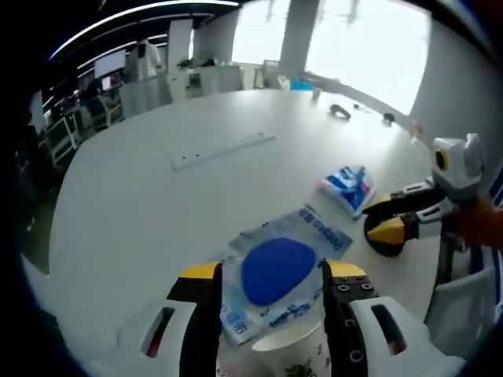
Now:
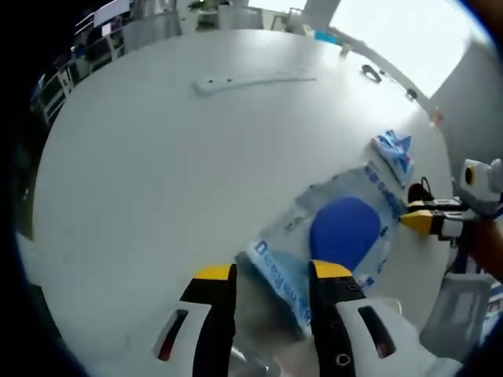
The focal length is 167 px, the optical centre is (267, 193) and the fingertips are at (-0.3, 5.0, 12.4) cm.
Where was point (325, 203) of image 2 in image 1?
[256, 244]
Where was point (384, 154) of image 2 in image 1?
[329, 193]
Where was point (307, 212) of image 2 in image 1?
[239, 252]
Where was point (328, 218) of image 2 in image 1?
[257, 257]
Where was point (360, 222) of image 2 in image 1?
[289, 257]
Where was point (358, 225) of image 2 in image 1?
[287, 260]
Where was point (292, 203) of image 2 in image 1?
[227, 245]
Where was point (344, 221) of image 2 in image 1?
[272, 258]
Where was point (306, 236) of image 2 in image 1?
[237, 269]
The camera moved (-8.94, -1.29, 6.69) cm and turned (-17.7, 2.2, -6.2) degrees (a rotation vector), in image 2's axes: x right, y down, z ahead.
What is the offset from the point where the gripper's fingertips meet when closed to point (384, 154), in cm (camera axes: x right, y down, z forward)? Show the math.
In image 1: (329, 193)
Lens distortion: too large to triangulate
Depth ~ 23.4 cm
Right of the camera ~ 20.6 cm
Down from the camera ~ -6.9 cm
Offset = (right, down, depth) - fingertips = (20.6, -6.9, 23.4) - (-0.3, 5.0, 12.4) = (20.9, -11.9, 11.0) cm
Between the fingers? no
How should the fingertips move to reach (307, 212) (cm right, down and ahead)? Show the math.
In image 1: (239, 252)
Lens distortion: small
Corrected for the turn = (239, 252) rotated by (17.7, -2.2, 6.2) degrees = (231, 195)
Parallax in x = 231 - 307 = -76 px
Pixels from centre = 231 - 267 = -36 px
Depth = (focal length * move right - pixels from centre * move ahead) / parallax = (167 * (-8.94) - (-36) * 6.69) / (-76) = (-1492.98 - (-240.84)) / (-76) = -1252.14 / (-76) = 16.5 cm
Right of the camera ~ 4.1 cm
Down from the camera ~ 1.9 cm
Offset = (right, down, depth) - fingertips = (4.1, 1.9, 16.5) - (-0.3, 5.0, 12.4) = (4.4, -3.1, 4.1) cm
Between the fingers? no
